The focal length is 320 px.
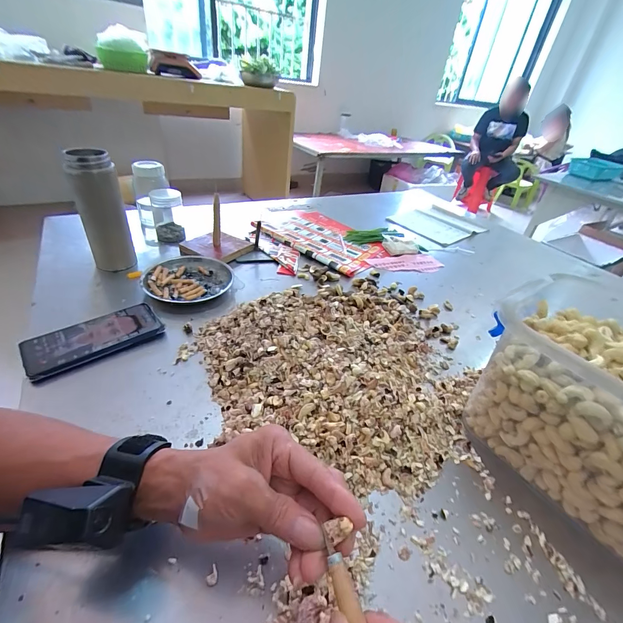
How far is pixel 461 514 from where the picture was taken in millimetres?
306

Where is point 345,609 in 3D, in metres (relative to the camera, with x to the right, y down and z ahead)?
(0.019, 0.166, 0.179)

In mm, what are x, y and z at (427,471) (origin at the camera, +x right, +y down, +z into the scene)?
(119, 164, 330)

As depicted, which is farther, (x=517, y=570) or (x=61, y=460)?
(x=517, y=570)

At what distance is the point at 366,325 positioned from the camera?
1.636 feet

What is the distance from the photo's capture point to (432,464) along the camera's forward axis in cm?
33.6

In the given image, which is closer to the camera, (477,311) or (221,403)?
(221,403)

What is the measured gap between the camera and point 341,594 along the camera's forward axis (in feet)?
0.598

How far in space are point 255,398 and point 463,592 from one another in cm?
25.0

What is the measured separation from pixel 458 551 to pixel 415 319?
34.0 centimetres

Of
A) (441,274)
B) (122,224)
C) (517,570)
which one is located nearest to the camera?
(517,570)

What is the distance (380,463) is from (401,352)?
0.571ft

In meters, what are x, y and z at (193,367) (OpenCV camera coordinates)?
(-0.151, 0.071, 0.410)

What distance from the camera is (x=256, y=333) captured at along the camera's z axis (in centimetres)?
43.5

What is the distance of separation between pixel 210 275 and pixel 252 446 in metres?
0.417

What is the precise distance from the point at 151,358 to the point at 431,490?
36.3 centimetres

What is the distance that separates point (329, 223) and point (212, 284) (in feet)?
1.451

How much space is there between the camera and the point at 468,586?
261mm

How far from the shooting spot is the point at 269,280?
0.603 meters

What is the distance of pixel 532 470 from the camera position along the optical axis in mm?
334

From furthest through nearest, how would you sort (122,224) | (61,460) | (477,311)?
(477,311)
(122,224)
(61,460)

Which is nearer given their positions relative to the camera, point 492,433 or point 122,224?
point 492,433

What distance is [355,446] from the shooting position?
1.062 feet
